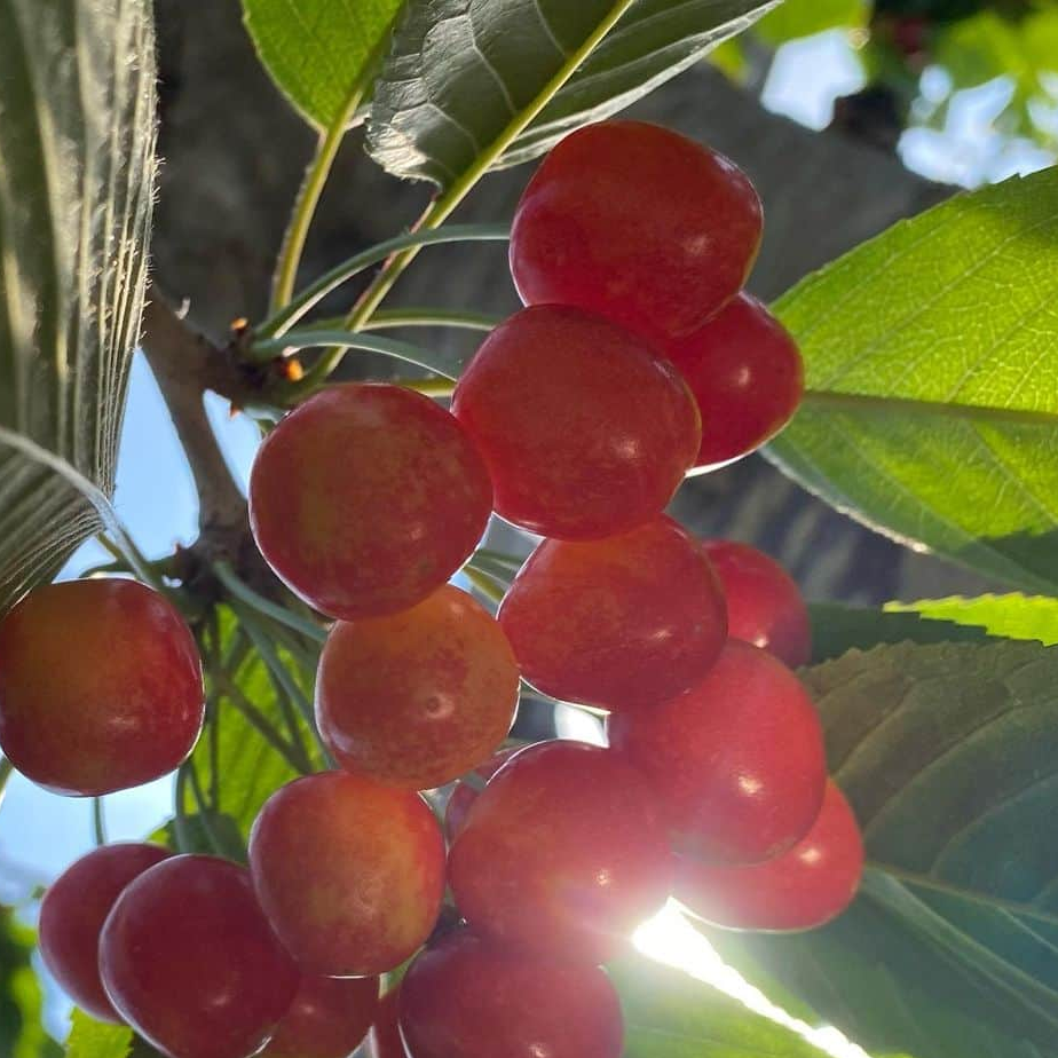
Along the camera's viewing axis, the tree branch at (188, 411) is 24.4 cm out.
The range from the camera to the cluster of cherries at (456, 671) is 18.7 cm.
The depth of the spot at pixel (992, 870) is 23.1 cm.
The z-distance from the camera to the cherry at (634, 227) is 19.0 cm.
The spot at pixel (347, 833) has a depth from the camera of 19.4 cm.
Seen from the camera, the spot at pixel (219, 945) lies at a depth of 20.4 cm.
